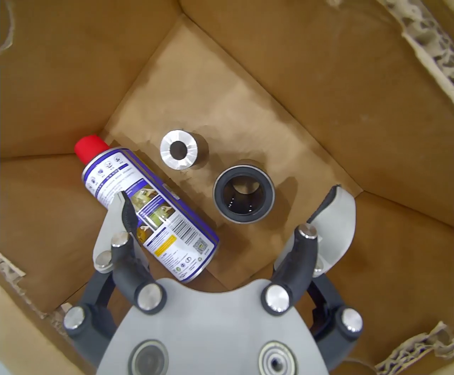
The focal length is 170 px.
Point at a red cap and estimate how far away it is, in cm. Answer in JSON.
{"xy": [90, 146], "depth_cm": 18.3}
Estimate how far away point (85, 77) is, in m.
0.154
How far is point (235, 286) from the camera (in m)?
0.238
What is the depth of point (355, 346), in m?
0.088
